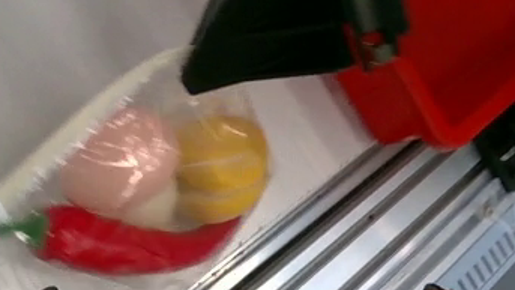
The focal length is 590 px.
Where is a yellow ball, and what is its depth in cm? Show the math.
Location: (222, 149)
Opposite edges: (180, 155), (266, 155)
Size in the image = 266 − 180 = 86 px
Actual size ≈ 4.5 cm
Depth = focal length × actual size ÷ size in the image = 590 × 4.5 ÷ 86 = 30.9 cm
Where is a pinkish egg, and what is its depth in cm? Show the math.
Location: (126, 161)
Opposite edges: (79, 205), (167, 127)
Size in the image = √((167 − 79)² + (205 − 127)²) = 118 px
Actual size ≈ 5.5 cm
Depth = focal length × actual size ÷ size in the image = 590 × 5.5 ÷ 118 = 27.5 cm
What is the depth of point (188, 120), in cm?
29.1
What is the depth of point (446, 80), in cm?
48.4
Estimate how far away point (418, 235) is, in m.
0.459
